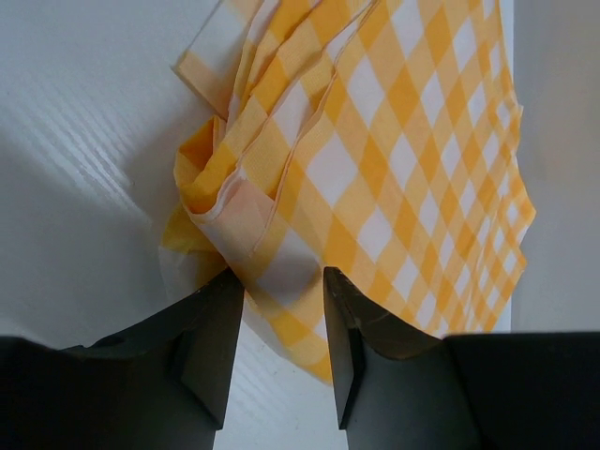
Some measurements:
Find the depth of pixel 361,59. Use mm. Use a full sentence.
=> Pixel 361,59 lies at roughly 173mm from the camera.
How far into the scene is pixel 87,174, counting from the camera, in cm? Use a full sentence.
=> Seen from the camera, pixel 87,174 lies at a depth of 10.9cm.
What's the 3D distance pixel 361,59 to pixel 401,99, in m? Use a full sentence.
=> The vector from pixel 361,59 to pixel 401,99 has a length of 0.043m.
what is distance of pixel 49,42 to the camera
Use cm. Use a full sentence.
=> The distance from the camera to pixel 49,42 is 9.5cm.
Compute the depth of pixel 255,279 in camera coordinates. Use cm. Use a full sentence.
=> From the lens, pixel 255,279 is about 14.8cm away.
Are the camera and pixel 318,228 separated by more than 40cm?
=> No.
